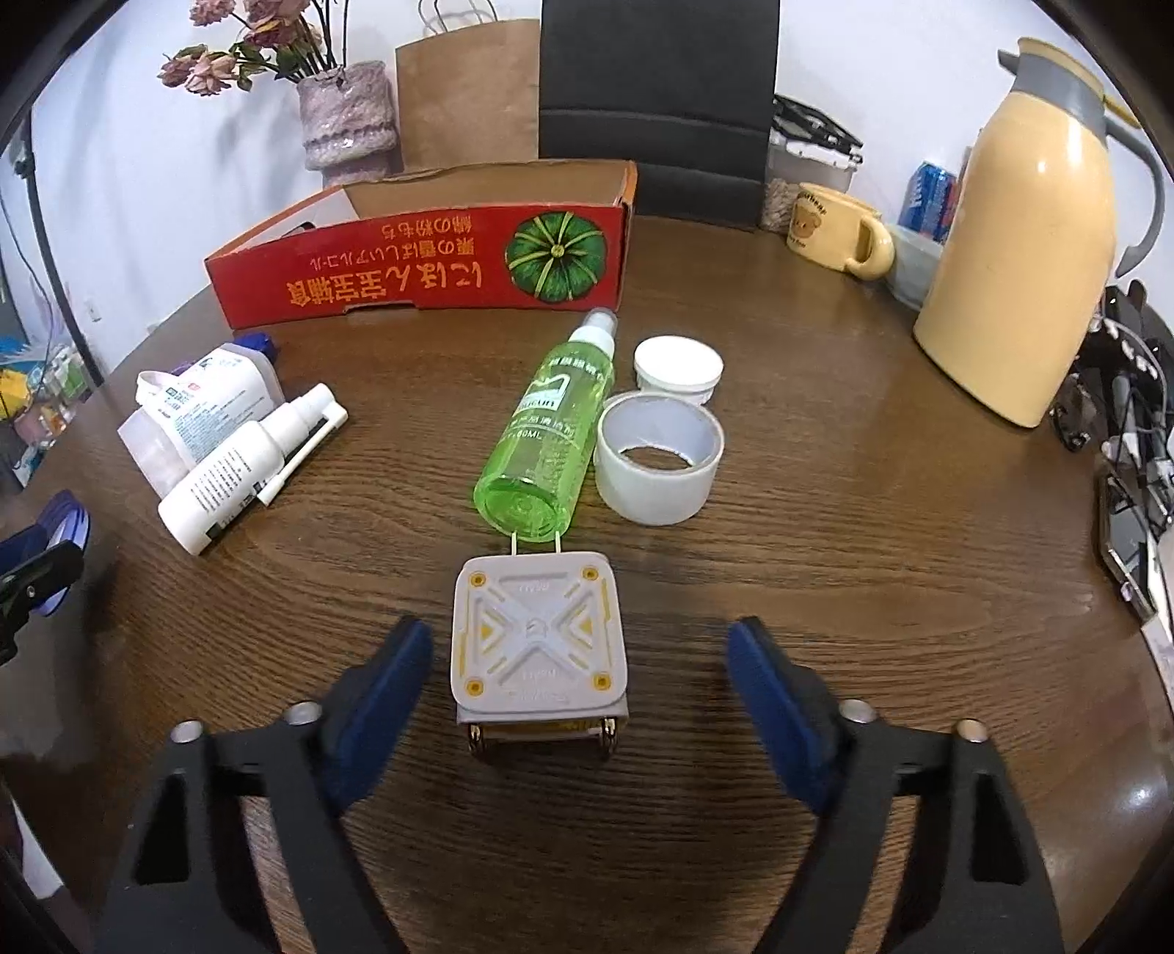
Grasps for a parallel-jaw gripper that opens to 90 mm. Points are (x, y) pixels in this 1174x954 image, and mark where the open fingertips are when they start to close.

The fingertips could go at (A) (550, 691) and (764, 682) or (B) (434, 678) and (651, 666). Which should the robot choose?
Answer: B

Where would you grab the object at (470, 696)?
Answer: [[429, 676], [656, 660]]

